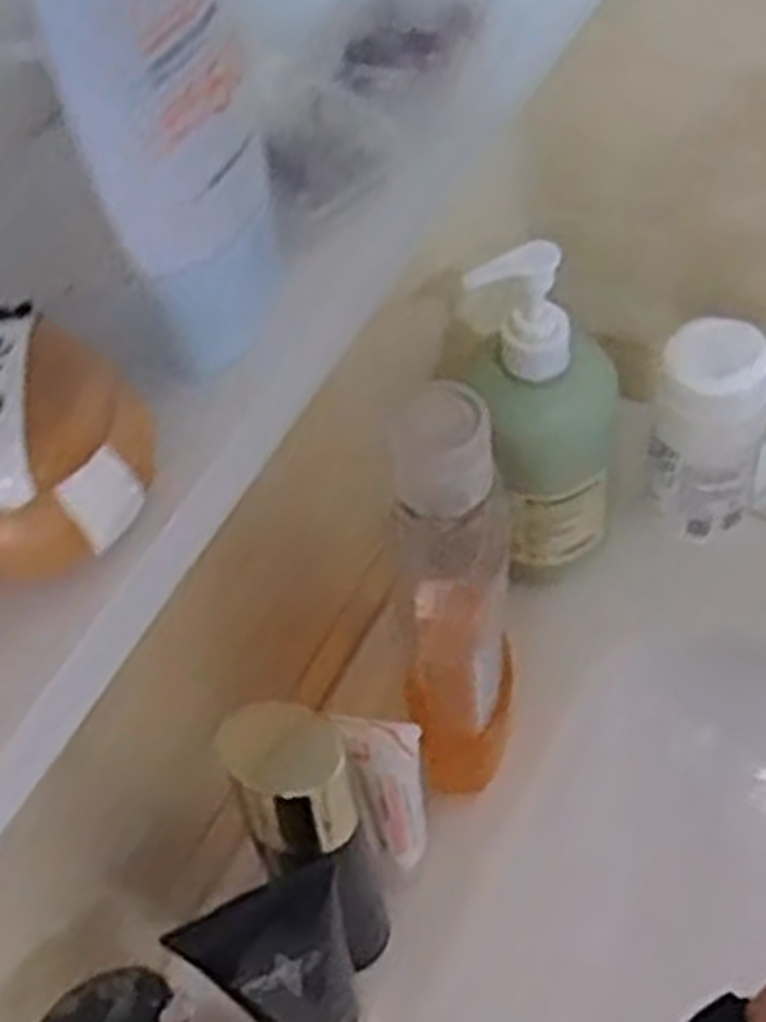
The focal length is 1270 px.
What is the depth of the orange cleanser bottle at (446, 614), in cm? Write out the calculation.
Opposite edges: (443, 381), (467, 798)
Physical span ≈ 17.3 cm
Span in the image = √((467 − 443)² + (798 − 381)²) = 418 px
Depth = focal length × physical span / span in the image = 1270 × 17.3 / 418 = 52.6 cm
